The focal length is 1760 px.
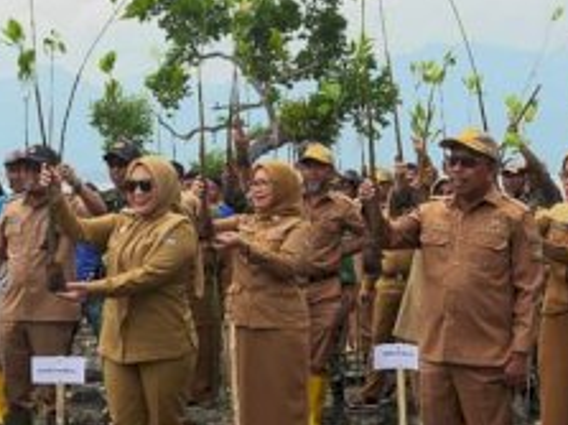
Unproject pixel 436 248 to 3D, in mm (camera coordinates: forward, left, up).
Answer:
(8155, -699, -164)

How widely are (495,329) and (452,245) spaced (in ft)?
1.46

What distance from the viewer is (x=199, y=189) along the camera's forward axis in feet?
32.9

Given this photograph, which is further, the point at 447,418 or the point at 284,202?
the point at 284,202

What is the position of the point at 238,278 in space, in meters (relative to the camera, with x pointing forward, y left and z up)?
(9.80, 0.26, -0.37)

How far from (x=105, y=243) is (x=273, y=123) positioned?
1498cm

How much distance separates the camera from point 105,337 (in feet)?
28.7

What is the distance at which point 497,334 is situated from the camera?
788 centimetres

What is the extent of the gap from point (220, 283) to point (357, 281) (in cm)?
121

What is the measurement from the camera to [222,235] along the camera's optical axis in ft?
31.3

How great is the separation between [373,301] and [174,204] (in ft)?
20.8

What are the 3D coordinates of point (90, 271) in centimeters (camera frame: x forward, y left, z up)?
(1502, 166, -50)

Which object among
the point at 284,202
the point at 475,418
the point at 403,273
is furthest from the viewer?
the point at 403,273

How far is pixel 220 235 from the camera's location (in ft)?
31.4

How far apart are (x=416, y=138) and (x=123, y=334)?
2574mm

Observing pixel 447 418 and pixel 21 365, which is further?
pixel 21 365

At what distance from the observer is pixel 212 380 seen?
49.6 ft

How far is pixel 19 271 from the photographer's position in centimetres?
1047

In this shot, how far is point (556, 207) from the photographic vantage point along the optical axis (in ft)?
30.3

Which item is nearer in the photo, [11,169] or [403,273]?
[11,169]

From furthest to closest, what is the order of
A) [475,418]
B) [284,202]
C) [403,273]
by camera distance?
[403,273], [284,202], [475,418]

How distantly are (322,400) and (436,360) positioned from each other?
4.89m

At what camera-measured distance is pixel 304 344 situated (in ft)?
31.8
